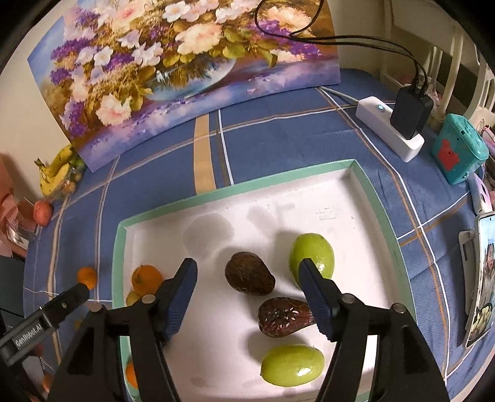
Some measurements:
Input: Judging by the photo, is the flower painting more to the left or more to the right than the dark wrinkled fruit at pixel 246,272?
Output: left
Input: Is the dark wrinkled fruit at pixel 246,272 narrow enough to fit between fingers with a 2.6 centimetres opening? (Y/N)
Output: N
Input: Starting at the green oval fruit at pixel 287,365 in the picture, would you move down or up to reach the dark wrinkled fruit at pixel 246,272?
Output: up
